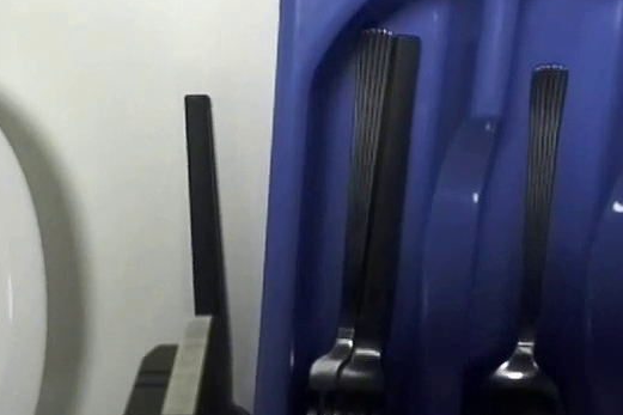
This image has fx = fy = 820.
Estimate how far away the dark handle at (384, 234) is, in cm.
33.0
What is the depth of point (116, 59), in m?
0.32
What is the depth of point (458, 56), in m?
0.29
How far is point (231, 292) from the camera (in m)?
0.34
